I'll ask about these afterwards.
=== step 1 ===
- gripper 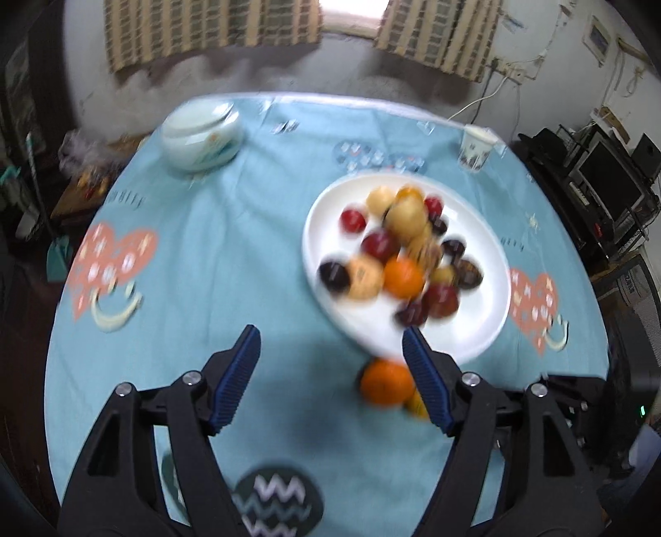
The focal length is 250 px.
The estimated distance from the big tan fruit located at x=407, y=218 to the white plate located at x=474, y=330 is 14.3 cm.
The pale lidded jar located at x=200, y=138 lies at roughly 27.8 cm from the camera.
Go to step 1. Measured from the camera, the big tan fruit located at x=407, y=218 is 24.4 cm away.
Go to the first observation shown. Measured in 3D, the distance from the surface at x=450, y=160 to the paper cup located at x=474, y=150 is 5.7 cm.
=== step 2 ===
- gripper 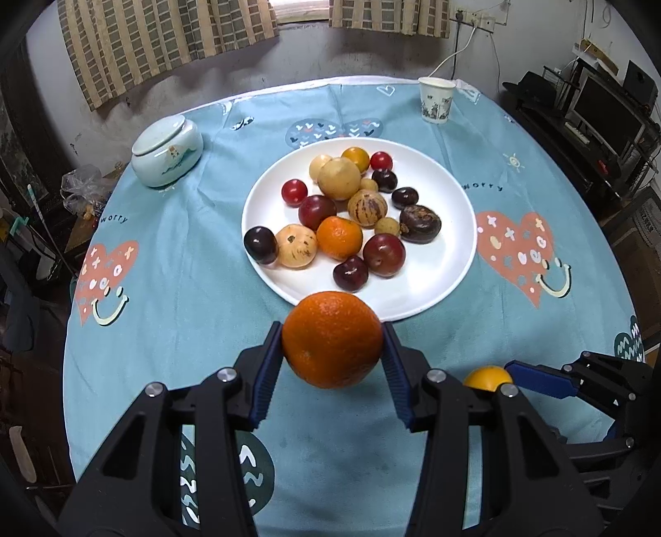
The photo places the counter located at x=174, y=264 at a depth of 26.6 cm.
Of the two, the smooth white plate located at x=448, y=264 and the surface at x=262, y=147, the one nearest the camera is the smooth white plate located at x=448, y=264.
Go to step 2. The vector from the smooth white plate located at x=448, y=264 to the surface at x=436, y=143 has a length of 24.3 cm.
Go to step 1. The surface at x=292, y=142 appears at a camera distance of 38.4 cm.
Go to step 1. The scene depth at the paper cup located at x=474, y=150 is 39.2 cm.
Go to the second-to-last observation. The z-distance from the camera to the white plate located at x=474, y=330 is 23.7 cm.
